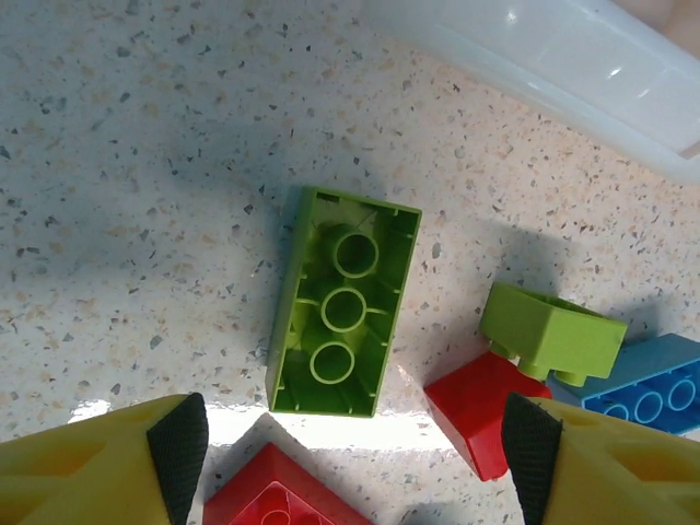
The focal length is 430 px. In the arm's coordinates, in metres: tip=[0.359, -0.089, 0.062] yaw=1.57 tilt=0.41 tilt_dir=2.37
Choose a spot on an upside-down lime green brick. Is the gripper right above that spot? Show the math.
Upside-down lime green brick: pixel (342, 304)
Where the gripper would land: (323, 359)
Offset right in the picture ≈ 0.006 m
Offset up in the picture ≈ 0.016 m
Picture right, in the arm's axes = (cos(yaw), sin(yaw)) = (cos(1.57), sin(1.57)) = (0.001, 1.000)
Picture up, in the arm's axes = (-sin(yaw), cos(yaw)) = (-1.000, 0.001)
Move = offset right × picture right + offset up × picture up = 0.006 × (0.001, 1.000) + 0.016 × (-1.000, 0.001) = (-0.016, 0.006) m
Target = tip + move = (0.359, -0.089) + (-0.016, 0.006) = (0.343, -0.083) m
Distance to move = √((-0.016)² + 0.006²) = 0.017 m
Lined up (within 0.02 m)? 0.017 < 0.02, so yes
